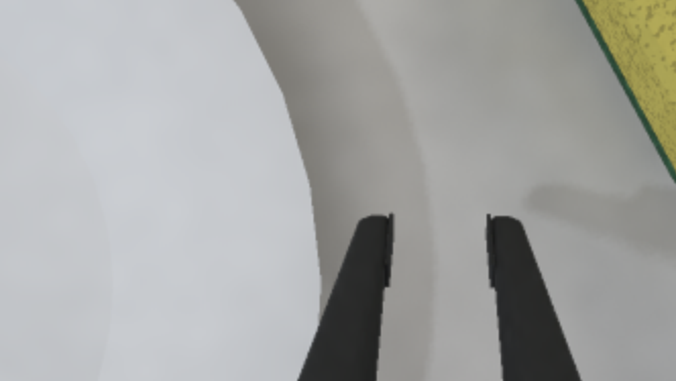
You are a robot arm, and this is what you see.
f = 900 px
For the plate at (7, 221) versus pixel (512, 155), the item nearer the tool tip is pixel (512, 155).
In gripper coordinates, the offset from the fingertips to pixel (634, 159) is 3.7 centimetres to the right, 0.1 centimetres up and 2.2 centimetres forward.
